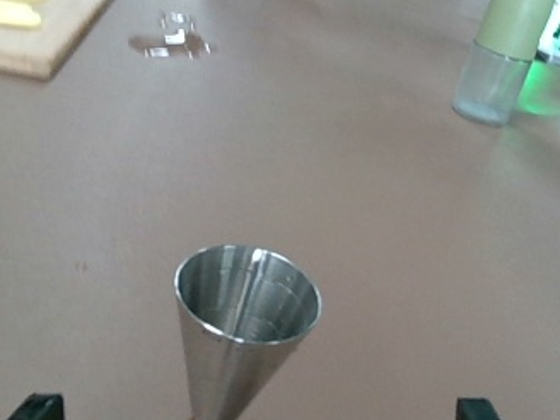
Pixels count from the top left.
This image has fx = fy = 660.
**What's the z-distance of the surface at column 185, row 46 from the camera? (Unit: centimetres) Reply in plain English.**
74.2 centimeters, roughly.

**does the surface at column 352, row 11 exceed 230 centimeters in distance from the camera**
No

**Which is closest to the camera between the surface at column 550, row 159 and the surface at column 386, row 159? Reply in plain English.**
Should be the surface at column 386, row 159.

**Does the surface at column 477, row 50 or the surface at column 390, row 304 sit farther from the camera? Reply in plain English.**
It's the surface at column 477, row 50.

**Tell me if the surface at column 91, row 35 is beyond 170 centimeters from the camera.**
No

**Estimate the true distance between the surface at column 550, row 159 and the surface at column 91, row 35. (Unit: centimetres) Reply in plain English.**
I get 51.5 centimeters.

